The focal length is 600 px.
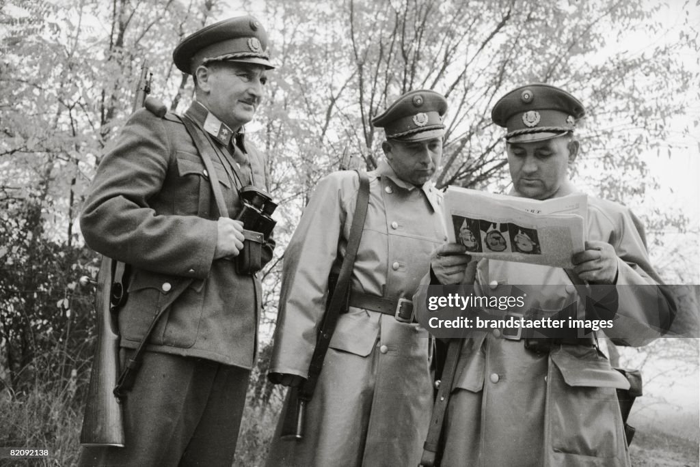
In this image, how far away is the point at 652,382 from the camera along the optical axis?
8.25m

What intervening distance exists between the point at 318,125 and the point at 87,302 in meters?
2.73

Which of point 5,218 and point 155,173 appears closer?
point 155,173

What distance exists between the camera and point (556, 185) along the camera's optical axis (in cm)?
247

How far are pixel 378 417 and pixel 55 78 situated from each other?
4.18 m

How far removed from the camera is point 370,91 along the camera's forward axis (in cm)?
587

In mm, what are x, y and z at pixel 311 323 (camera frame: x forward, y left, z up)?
(2824, 182, -426)

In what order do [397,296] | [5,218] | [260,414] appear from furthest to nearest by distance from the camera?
[260,414] > [5,218] > [397,296]

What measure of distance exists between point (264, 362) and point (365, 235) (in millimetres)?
3907

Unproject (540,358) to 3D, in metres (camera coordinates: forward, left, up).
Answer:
(2.19, -0.69, -0.46)

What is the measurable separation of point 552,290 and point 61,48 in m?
4.67

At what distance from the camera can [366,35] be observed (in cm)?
568

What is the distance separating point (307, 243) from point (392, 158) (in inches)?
29.0

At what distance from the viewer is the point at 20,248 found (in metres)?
5.08

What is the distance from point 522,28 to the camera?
552 cm

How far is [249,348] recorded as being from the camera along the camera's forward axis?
262cm

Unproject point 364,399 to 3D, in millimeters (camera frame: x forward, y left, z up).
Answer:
(2814, -69, -777)

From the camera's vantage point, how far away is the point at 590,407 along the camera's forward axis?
2.06 m

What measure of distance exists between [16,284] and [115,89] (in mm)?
1881

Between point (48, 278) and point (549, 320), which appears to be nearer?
point (549, 320)

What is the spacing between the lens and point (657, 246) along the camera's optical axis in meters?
6.44

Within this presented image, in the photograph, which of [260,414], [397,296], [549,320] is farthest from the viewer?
[260,414]

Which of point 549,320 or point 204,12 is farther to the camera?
point 204,12
